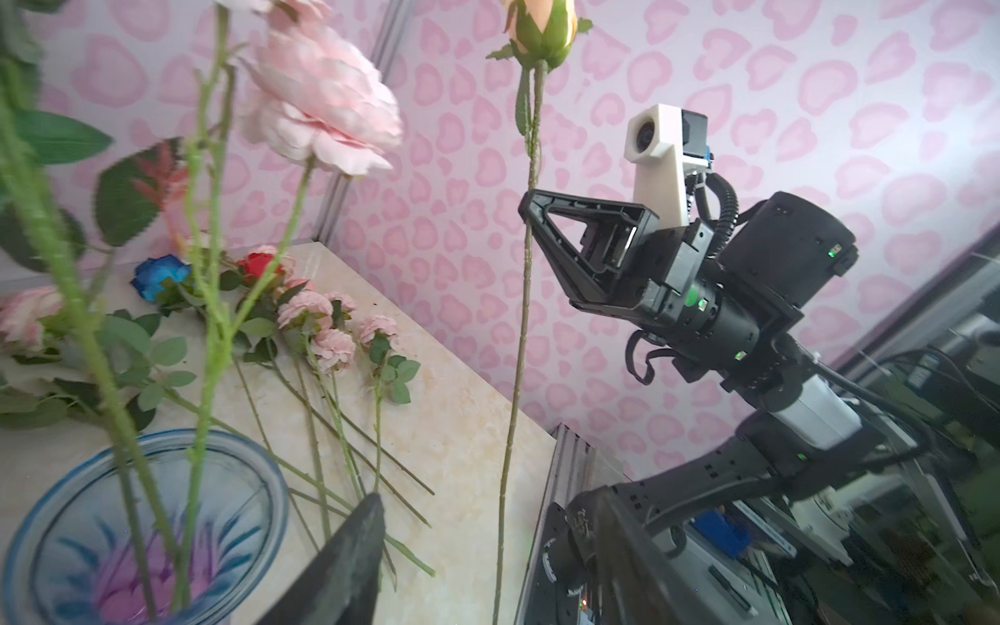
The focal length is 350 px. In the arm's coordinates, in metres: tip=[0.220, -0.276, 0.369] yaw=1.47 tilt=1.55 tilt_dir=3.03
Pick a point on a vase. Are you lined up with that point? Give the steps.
Vase: at (74, 552)
Going straight down, the gripper lands: below the picture
Error right in the picture ≈ -0.123 m
Error up in the picture ≈ 0.035 m
Picture right, in the arm's axes = (cos(yaw), sin(yaw)) = (cos(1.47), sin(1.47)) = (0.101, 0.995)
Picture up, in the arm's axes = (-sin(yaw), cos(yaw)) = (-0.995, 0.101)
Move = error right · picture right + error up · picture up = -0.123 · (0.101, 0.995) + 0.035 · (-0.995, 0.101) = (-0.047, -0.119) m
Target = tip + move = (0.220, -0.276) + (-0.047, -0.119) = (0.173, -0.395) m
Length of the move = √((-0.047)² + (-0.119)²) = 0.128 m
Lined up (within 0.02 m)? 0.128 ≥ 0.02, so no
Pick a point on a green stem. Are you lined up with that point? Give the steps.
Green stem: at (539, 68)
Going straight down, the gripper lands: below the picture
Error right in the picture ≈ -0.025 m
Error up in the picture ≈ 0.198 m
Picture right, in the arm's axes = (cos(yaw), sin(yaw)) = (cos(1.47), sin(1.47)) = (0.101, 0.995)
Picture up, in the arm's axes = (-sin(yaw), cos(yaw)) = (-0.995, 0.101)
Move = error right · picture right + error up · picture up = -0.025 · (0.101, 0.995) + 0.198 · (-0.995, 0.101) = (-0.200, -0.005) m
Target = tip + move = (0.220, -0.276) + (-0.200, -0.005) = (0.020, -0.281) m
Length of the move = √((-0.200)² + (-0.005)²) = 0.200 m
Lined up (within 0.02 m)? 0.200 ≥ 0.02, so no
